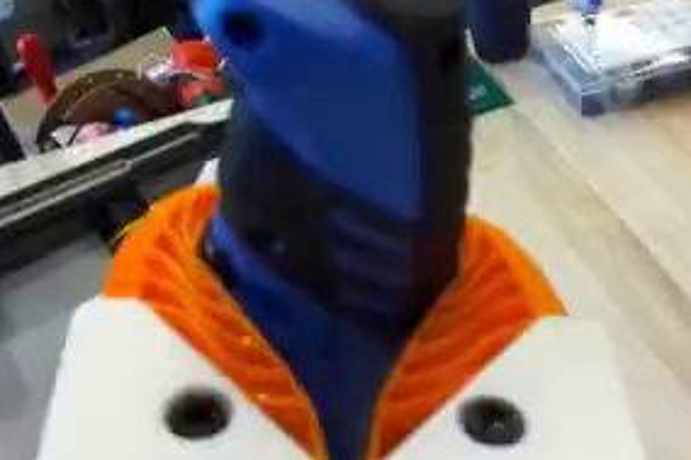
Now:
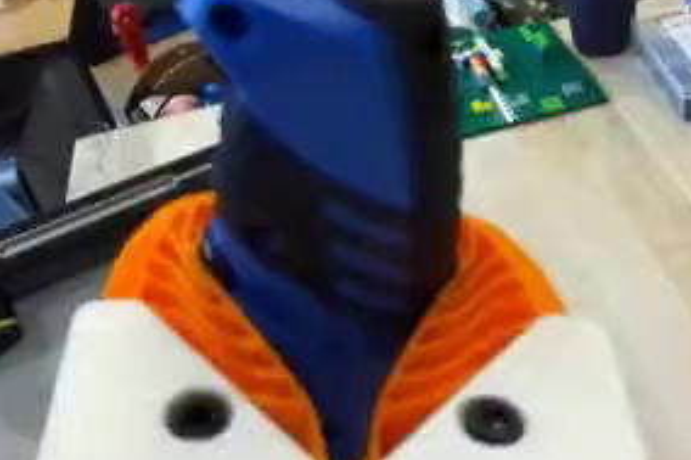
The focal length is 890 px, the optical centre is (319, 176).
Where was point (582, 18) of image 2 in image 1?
[482, 26]
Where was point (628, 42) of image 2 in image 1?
[526, 47]
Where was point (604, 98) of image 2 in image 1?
[507, 100]
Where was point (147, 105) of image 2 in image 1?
[58, 135]
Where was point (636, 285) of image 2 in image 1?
[551, 269]
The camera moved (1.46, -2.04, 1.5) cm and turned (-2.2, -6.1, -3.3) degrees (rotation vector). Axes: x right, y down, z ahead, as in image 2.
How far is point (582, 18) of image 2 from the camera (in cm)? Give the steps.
Same point in image 1: (482, 26)
Lens distortion: small
Without the rotation = (482, 26) rotated by (2.2, 6.1, 3.3) degrees = (594, -1)
Disparity in y = -1 − 18 = -19 px
Pixels from centre = -1 − 176 = -177 px
Depth = (focal length × move down − pixels from centre × move ahead) ÷ disparity = (890 × (-2.04) − (-177) × 1.5) ÷ (-19) = (-1815.6 − (-265.5)) ÷ (-19) = -1550.1 ÷ (-19) = 81.6 cm
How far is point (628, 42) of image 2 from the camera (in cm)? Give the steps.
Same point in image 1: (526, 47)
Lens distortion: small
Without the rotation = (526, 47) rotated by (2.2, 6.1, 3.3) degrees = (639, 23)
Disparity in y = 23 − 42 = -19 px
Pixels from centre = 23 − 176 = -153 px
Depth = (focal length × move down − pixels from centre × move ahead) ÷ disparity = (890 × (-2.04) − (-153) × 1.5) ÷ (-19) = (-1815.6 − (-229.5)) ÷ (-19) = -1586.1 ÷ (-19) = 83.5 cm
